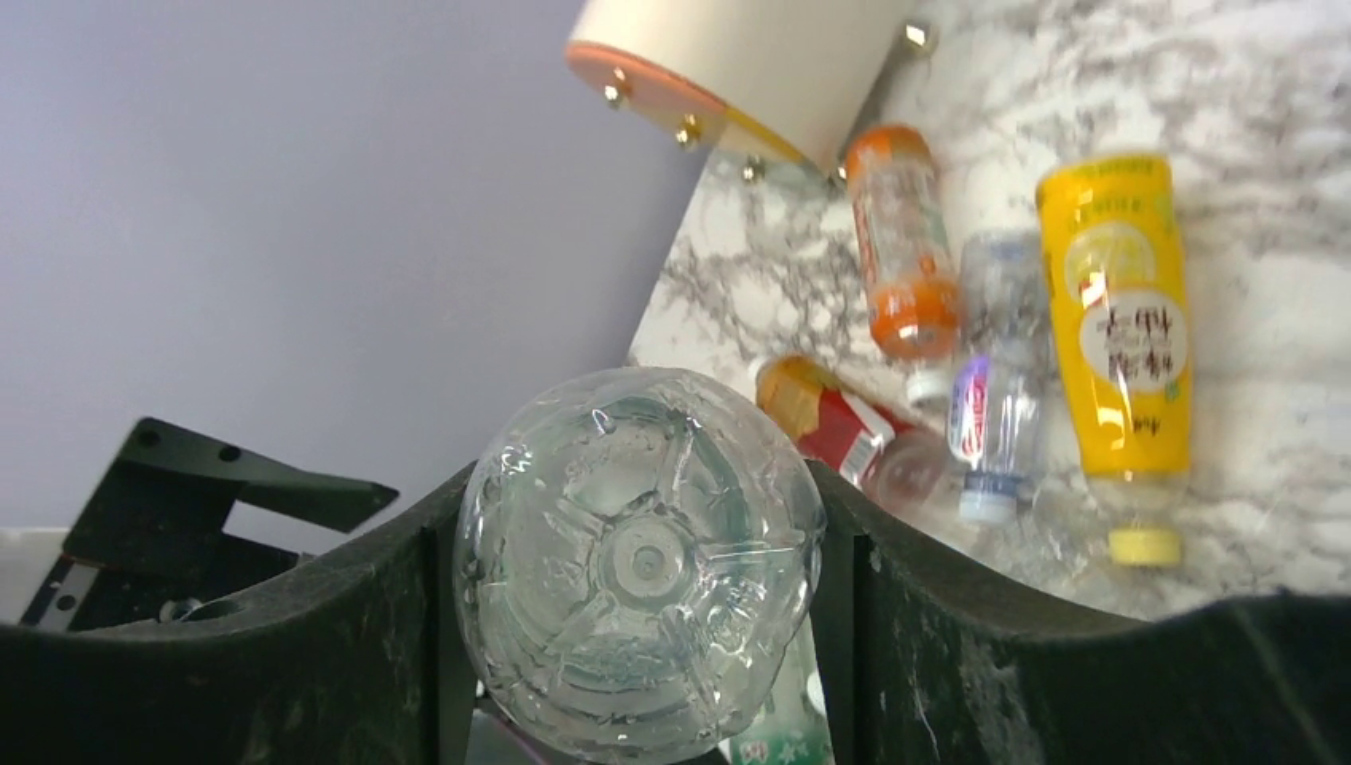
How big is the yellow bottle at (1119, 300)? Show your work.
Physical span ≈ 21.3 cm
Edges: (1101, 156), (1152, 564)
Apparent span = sqrt((1152 - 1101)^2 + (564 - 156)^2) = 411 px
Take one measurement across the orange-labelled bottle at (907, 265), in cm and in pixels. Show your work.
Physical span ≈ 6.1 cm
Edges: (861, 273), (951, 259)
Apparent span = sqrt((951 - 861)^2 + (273 - 259)^2) = 91 px
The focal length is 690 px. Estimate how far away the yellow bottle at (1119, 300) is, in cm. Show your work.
Depth = focal length * physical span / apparent span = 690 * 21.3 / 411 = 35.8 cm
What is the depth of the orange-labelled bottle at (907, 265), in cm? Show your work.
Depth = focal length * physical span / apparent span = 690 * 6.1 / 91 = 46.3 cm
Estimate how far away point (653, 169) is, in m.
0.844
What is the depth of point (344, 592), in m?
0.080
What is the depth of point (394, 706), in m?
0.088
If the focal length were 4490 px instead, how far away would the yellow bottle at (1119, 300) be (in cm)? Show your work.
Depth = focal length * physical span / apparent span = 4490 * 21.3 / 411 = 232.7 cm
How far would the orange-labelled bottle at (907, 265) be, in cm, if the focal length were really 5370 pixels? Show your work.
Depth = focal length * physical span / apparent span = 5370 * 6.1 / 91 = 360.0 cm
